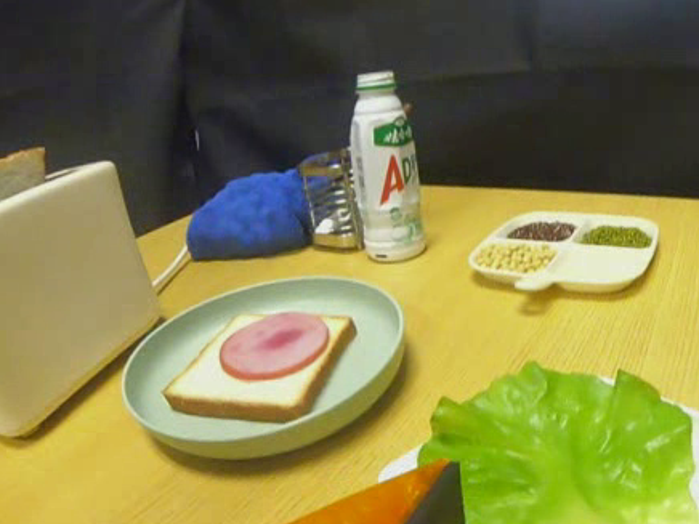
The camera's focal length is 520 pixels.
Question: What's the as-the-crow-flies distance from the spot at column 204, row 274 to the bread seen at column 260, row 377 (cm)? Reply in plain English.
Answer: It's about 32.0 cm.

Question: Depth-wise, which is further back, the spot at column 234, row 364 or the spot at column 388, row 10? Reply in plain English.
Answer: The spot at column 388, row 10, it's more distant.

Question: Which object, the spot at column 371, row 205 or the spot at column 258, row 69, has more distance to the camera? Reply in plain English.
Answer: That would be the spot at column 258, row 69.

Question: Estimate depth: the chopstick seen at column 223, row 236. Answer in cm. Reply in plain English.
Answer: I can't see the chopstick here.

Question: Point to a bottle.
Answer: column 387, row 169

